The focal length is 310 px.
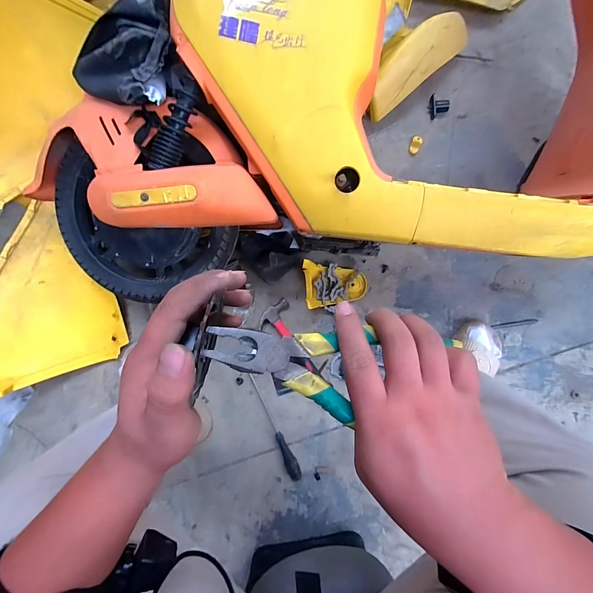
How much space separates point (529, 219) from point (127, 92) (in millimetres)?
685

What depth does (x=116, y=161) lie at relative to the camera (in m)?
0.537

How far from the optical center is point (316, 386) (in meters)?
0.217

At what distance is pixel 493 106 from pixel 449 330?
60.8 centimetres

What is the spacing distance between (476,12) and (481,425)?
3.514 feet

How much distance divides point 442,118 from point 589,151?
33.6cm

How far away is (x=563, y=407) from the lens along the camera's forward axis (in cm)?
73.4

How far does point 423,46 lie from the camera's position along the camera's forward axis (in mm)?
697

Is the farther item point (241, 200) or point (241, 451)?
point (241, 451)

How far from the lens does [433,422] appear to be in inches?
7.60

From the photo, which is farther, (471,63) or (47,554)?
(471,63)

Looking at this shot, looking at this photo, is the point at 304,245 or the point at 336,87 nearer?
the point at 336,87

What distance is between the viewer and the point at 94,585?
21.6 cm

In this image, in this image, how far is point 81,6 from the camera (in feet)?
1.926

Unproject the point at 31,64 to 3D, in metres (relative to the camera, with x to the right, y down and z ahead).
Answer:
(-0.508, -0.446, 0.587)

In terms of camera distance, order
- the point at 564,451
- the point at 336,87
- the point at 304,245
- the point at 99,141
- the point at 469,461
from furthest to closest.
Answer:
the point at 304,245
the point at 99,141
the point at 336,87
the point at 564,451
the point at 469,461

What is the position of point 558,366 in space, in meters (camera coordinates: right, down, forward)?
(0.646, 0.173, 0.754)

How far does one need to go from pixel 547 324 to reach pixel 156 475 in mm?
898

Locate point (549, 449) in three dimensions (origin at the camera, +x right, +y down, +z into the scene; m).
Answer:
(0.266, 0.161, 0.323)

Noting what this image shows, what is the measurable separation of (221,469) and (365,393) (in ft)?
2.267

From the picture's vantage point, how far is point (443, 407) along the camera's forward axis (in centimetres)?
19.8

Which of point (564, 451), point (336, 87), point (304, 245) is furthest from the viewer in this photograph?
point (304, 245)

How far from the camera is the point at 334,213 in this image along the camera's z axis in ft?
1.766
